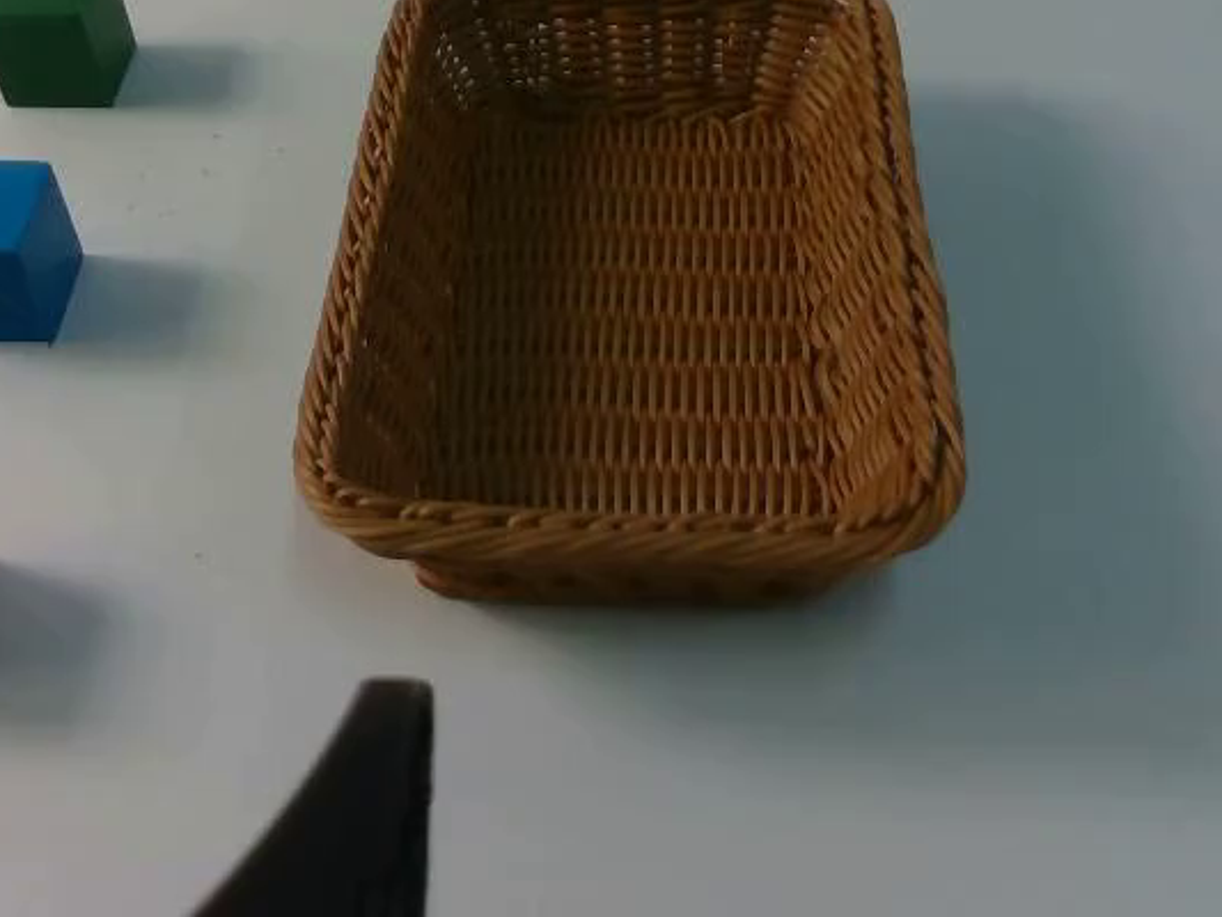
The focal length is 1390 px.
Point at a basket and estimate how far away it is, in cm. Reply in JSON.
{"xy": [627, 299], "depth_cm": 53.7}
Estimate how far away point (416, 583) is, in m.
0.46
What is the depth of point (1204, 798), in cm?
40.0
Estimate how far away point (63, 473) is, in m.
0.50
